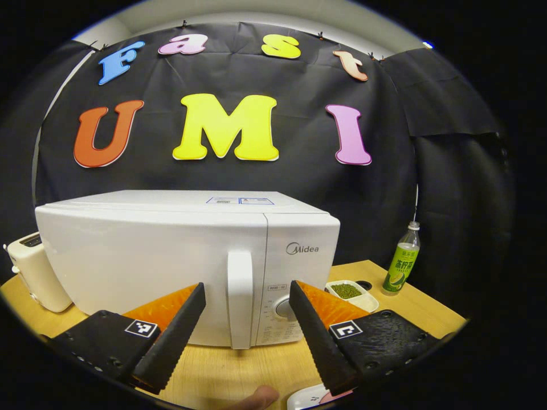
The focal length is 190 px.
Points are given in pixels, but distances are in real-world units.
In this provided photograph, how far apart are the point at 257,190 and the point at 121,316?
1.650 ft

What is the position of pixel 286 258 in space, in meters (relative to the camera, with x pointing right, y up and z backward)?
(0.013, -0.055, -0.159)

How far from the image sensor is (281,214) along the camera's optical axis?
16.6 cm

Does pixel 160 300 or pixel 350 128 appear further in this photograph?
pixel 350 128

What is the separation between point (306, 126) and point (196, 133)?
0.365m

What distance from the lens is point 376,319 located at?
0.230ft

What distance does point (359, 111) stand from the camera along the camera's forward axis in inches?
23.55

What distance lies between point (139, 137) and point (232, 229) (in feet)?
1.842

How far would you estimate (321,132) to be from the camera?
57.4cm

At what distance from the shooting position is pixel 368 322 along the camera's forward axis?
0.228 feet

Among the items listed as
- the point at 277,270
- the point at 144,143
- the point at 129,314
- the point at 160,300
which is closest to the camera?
the point at 129,314

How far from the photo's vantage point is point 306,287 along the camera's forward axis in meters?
0.135

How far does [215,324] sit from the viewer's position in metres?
0.160

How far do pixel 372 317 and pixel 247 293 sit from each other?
94 mm

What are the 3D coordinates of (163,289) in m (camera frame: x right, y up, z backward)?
(-0.106, -0.096, -0.138)

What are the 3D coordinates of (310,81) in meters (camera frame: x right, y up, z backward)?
(0.167, 0.560, -0.561)

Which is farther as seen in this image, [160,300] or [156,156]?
[156,156]

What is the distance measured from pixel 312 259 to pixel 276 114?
56.0cm

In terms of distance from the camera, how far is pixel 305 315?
0.327 ft

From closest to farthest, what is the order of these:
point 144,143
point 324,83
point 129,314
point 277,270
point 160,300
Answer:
1. point 129,314
2. point 160,300
3. point 277,270
4. point 144,143
5. point 324,83

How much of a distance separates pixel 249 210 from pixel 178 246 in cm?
7.6

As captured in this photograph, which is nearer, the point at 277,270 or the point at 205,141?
the point at 277,270

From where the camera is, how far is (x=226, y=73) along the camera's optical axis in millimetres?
499
